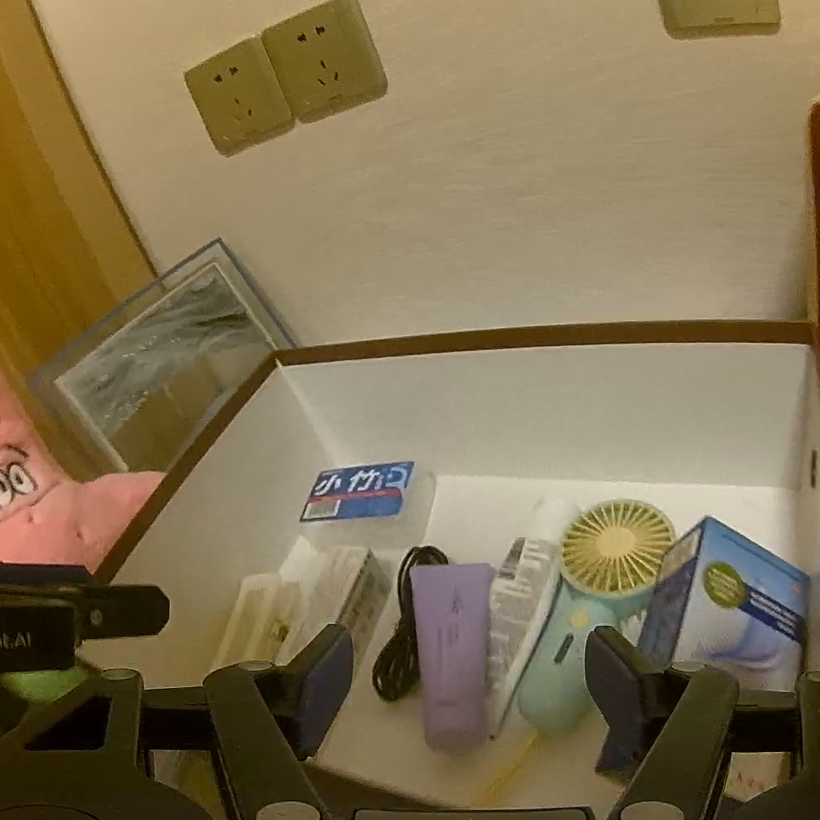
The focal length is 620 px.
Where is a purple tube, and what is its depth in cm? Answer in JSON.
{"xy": [450, 595], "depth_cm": 33.3}
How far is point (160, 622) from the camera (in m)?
0.209
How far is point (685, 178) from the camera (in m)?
0.403
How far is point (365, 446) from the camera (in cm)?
44.3
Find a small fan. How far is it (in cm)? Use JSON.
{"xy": [616, 546], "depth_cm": 31.0}
